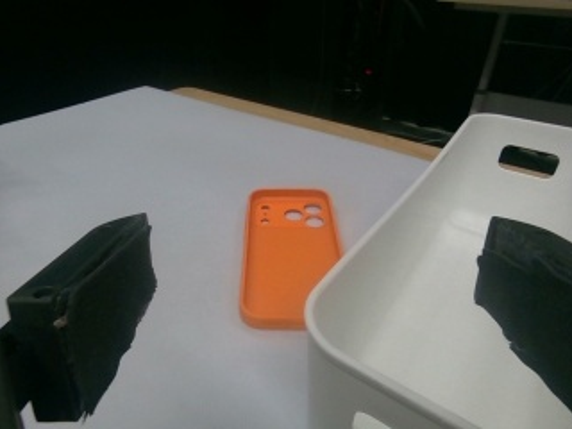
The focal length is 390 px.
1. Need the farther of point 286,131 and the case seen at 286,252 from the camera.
Point 286,131.
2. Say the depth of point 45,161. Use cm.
About 43.5 centimeters.
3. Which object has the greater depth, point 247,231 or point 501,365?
Point 247,231.
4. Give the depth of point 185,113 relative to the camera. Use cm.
About 57.5 centimeters.
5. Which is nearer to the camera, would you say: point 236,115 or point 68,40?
Point 236,115.
